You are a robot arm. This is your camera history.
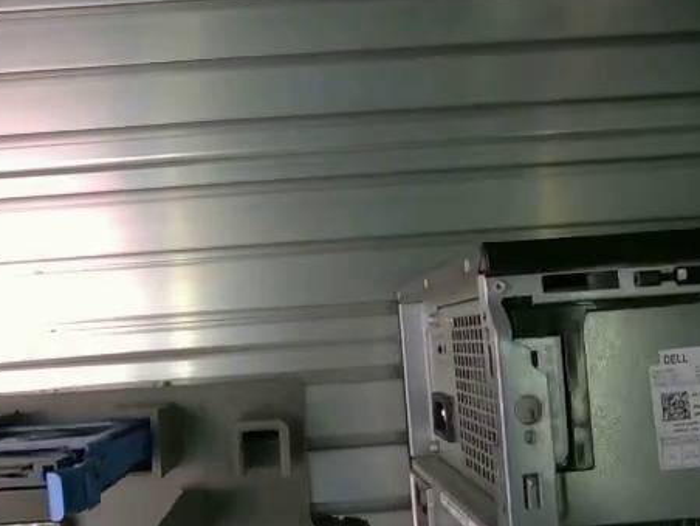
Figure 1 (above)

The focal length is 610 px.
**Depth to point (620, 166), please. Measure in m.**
0.406 m.

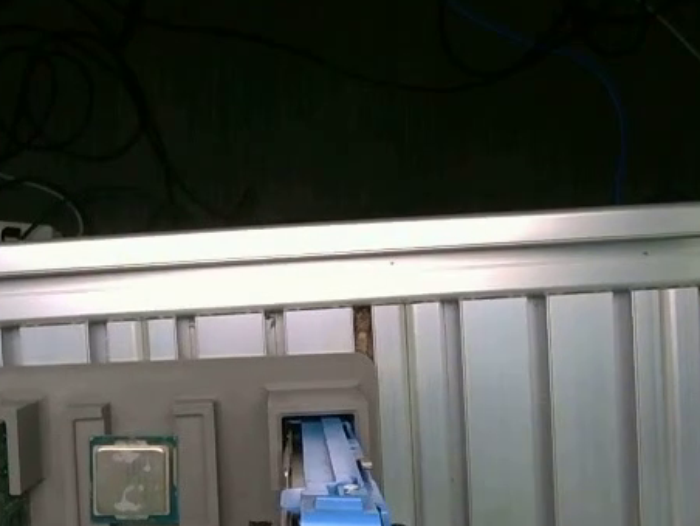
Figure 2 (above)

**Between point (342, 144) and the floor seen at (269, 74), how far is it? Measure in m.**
0.185 m.

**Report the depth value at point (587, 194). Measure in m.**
1.183 m.

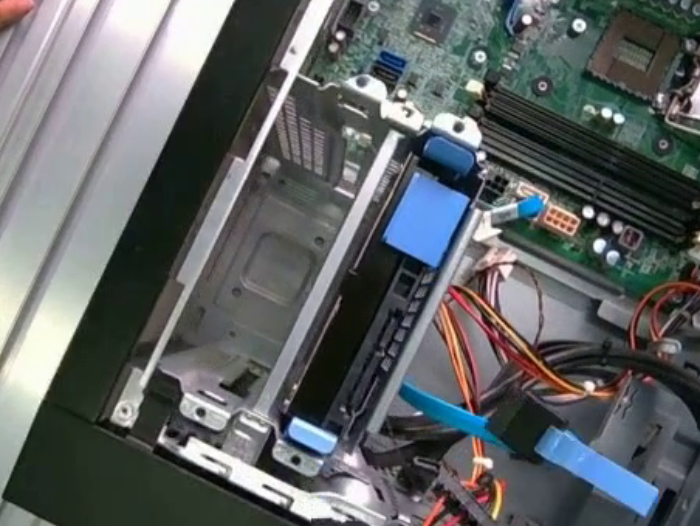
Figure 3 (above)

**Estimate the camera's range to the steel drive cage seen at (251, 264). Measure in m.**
0.357 m.

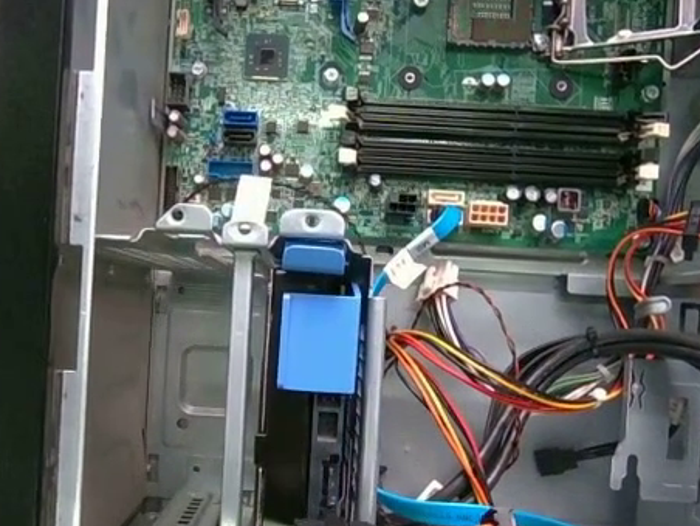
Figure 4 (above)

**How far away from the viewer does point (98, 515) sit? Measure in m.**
0.213 m.

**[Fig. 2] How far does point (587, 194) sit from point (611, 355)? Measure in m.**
0.960 m.

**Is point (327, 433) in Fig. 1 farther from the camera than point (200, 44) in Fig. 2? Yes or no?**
No.

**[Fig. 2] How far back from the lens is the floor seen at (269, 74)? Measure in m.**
1.123 m.

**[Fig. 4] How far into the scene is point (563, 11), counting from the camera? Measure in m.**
0.312 m.

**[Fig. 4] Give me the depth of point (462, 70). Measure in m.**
0.313 m.

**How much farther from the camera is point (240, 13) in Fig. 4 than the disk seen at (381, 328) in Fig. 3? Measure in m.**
0.096 m.

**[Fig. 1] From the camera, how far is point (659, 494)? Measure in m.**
0.220 m.

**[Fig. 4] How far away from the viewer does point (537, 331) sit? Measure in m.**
0.317 m.

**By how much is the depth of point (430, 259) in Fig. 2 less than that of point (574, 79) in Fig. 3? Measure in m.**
0.074 m.

